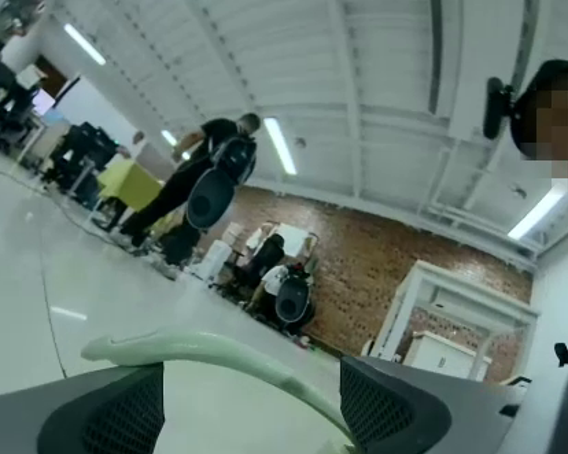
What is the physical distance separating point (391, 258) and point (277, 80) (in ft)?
10.36

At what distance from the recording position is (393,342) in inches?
34.49

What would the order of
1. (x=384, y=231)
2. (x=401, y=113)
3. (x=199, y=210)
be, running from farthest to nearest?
(x=384, y=231)
(x=401, y=113)
(x=199, y=210)

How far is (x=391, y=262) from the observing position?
3.15 metres

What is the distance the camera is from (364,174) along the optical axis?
142.18 inches

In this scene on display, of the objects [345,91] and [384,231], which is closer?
[345,91]

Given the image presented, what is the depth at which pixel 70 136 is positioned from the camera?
2040mm

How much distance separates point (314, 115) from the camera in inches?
120.73

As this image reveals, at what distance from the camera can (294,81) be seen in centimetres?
267.4

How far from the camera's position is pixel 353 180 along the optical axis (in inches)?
152.23

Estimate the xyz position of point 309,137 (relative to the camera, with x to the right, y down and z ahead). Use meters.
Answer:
(0.453, -1.523, 3.499)

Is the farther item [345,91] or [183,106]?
[183,106]

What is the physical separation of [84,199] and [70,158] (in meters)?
0.91

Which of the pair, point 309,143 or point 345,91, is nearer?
point 345,91

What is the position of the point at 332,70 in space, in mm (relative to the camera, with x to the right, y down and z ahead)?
(649, -1939, 2323)

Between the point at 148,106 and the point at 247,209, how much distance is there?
3.75m

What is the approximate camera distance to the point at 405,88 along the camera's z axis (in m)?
2.10

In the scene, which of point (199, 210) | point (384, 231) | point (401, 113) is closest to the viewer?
point (199, 210)

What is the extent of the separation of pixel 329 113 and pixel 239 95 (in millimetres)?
1406

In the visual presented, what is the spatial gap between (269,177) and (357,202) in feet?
6.86

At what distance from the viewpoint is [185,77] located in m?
3.20

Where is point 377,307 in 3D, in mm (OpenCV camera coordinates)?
(1424, 1155, 2856)

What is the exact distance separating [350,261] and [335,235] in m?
0.55
